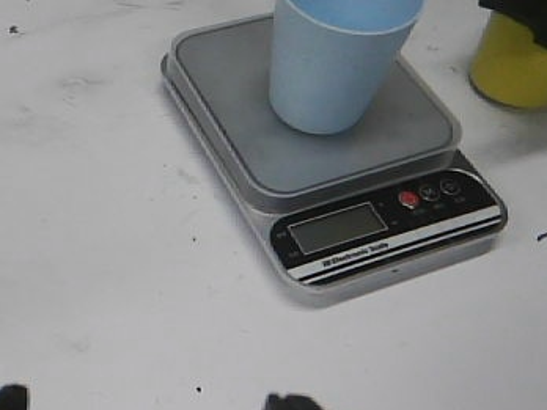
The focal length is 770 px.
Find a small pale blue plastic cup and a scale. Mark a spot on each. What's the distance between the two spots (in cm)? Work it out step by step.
Small pale blue plastic cup: at (349, 2), depth ≈ 43.4 cm
Scale: at (354, 211), depth ≈ 43.9 cm
Gap in the image plane ≈ 11.7 cm
Depth gap = 43.9 - 43.4 = 0.5 cm
Distance = sqrt(gap in the image plane^2 + depth gap^2) = sqrt(11.7^2 + 0.5^2) = 11.7 cm
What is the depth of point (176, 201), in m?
0.46
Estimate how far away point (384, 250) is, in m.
0.43
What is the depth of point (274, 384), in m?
0.40
